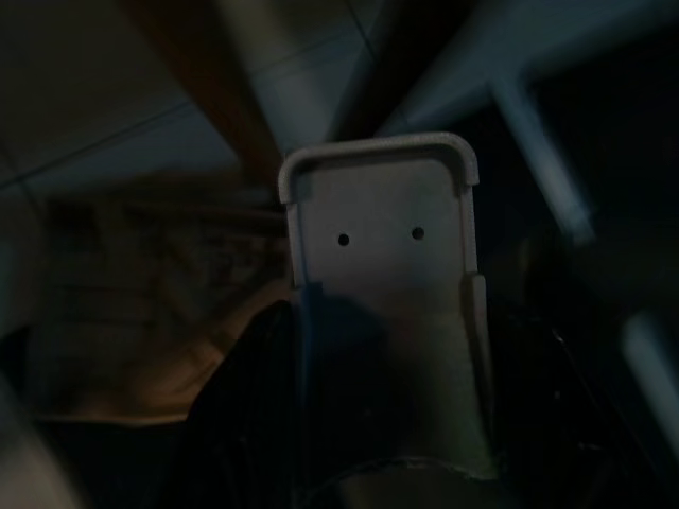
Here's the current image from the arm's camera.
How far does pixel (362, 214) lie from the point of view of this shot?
4.1 inches
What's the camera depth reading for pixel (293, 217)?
4.1 inches
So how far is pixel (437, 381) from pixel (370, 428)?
0.7 inches
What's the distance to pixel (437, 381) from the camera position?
3.8 inches
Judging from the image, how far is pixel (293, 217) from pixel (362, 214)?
0.7 inches
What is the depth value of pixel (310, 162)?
4.1 inches
